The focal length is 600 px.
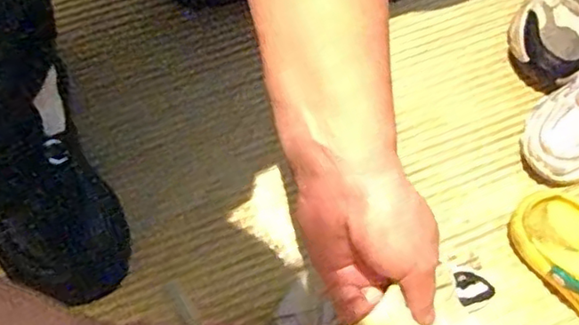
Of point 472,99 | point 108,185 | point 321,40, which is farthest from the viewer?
point 472,99

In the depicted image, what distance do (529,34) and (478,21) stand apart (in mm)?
73

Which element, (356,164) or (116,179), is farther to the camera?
(116,179)

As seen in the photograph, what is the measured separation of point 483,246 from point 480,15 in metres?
0.254

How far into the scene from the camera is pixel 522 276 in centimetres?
50.0

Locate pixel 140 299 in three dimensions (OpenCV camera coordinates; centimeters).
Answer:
(-12.2, 11.4, 51.2)

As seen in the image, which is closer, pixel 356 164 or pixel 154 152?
pixel 356 164

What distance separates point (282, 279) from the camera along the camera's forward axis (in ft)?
1.686

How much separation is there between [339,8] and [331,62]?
27mm

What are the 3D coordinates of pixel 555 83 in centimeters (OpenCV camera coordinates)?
(25.1, -7.6, 54.9)

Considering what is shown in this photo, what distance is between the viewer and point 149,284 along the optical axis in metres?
0.518

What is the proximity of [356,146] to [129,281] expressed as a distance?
0.283 metres

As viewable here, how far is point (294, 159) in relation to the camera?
332 millimetres

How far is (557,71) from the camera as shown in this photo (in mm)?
545

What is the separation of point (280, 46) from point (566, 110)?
12.56 inches

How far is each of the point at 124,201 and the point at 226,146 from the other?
9.7cm

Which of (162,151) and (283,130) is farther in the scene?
(162,151)

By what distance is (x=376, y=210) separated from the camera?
1.045ft

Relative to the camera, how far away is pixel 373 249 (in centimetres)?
32.8

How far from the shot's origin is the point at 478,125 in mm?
582

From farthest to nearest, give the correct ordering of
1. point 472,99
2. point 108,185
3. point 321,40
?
point 472,99
point 108,185
point 321,40

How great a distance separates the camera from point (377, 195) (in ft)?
1.040

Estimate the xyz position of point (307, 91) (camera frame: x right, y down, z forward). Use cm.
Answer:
(1.0, -3.6, 31.6)
